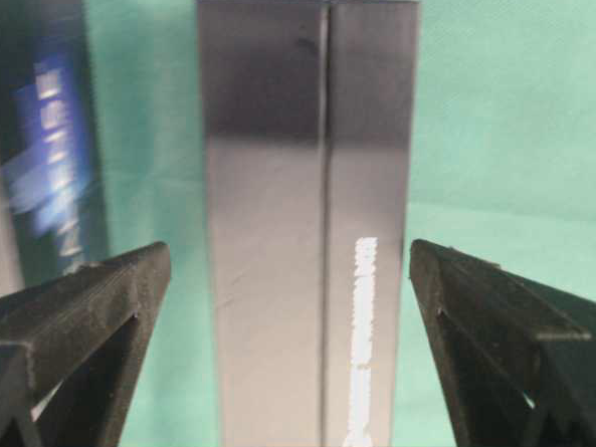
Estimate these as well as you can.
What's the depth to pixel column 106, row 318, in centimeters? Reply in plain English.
Pixel column 106, row 318 sits about 11.5 centimeters away.
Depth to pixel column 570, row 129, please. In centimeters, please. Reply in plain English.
Pixel column 570, row 129 sits about 24.9 centimeters away.
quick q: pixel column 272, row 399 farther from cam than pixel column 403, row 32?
Yes
